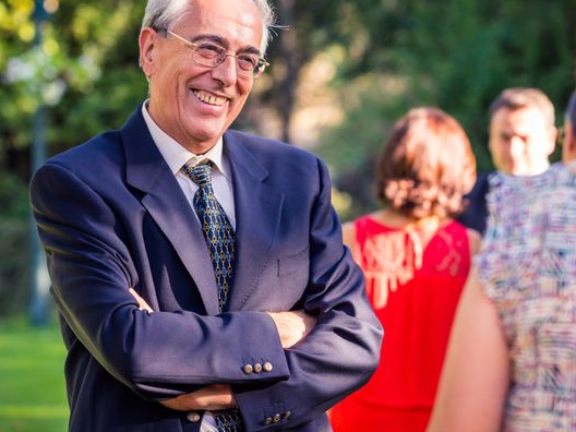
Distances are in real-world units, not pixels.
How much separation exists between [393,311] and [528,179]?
8.80 ft

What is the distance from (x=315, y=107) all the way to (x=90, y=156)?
34.1 meters

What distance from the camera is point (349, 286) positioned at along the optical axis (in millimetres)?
3404

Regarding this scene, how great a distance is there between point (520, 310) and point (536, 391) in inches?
6.1

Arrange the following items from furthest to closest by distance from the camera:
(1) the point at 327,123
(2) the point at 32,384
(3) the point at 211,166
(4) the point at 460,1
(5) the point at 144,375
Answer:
(1) the point at 327,123
(4) the point at 460,1
(2) the point at 32,384
(3) the point at 211,166
(5) the point at 144,375

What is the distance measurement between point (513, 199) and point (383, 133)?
23131 millimetres

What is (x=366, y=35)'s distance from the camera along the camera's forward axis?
93.4 feet

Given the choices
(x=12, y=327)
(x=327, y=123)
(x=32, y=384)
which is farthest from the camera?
(x=327, y=123)

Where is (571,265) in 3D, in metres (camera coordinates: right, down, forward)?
(0.51, 0.09, 2.02)

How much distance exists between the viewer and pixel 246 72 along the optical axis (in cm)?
347

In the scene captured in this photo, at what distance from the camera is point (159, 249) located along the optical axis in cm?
315

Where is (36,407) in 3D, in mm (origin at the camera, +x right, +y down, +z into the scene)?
(-2122, 1616, 9473)

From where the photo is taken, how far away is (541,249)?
2058 millimetres

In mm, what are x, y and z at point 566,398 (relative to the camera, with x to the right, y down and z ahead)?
(513, 336, 2048)

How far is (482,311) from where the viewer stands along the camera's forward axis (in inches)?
82.5

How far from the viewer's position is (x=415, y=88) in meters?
22.1

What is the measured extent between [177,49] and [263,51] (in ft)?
0.98

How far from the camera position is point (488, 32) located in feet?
69.4

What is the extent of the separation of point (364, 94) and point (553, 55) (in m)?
6.02

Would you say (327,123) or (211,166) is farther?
(327,123)

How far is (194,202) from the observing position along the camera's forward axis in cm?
332

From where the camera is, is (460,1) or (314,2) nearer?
(460,1)

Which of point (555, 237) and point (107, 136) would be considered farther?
point (107, 136)
